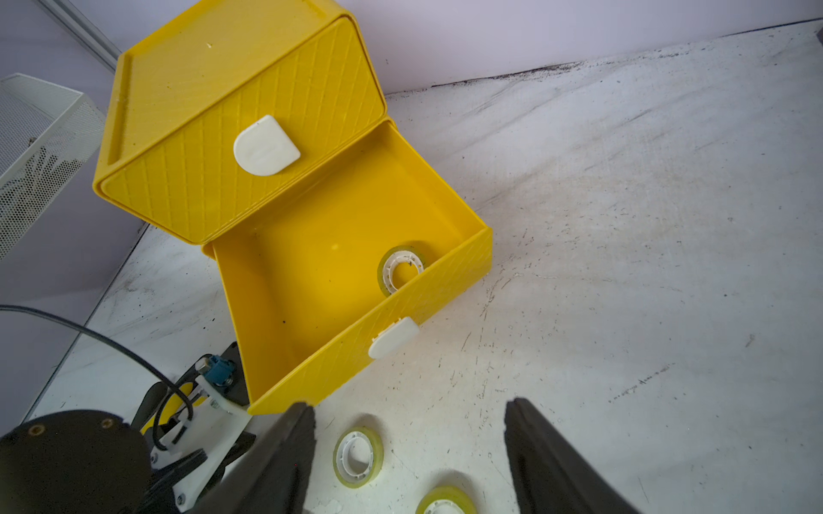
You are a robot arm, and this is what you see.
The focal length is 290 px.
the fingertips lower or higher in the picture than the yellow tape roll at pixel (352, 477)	higher
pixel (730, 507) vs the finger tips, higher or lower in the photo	lower
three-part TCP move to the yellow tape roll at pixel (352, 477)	left: 5cm, down: 19cm, forward: 8cm
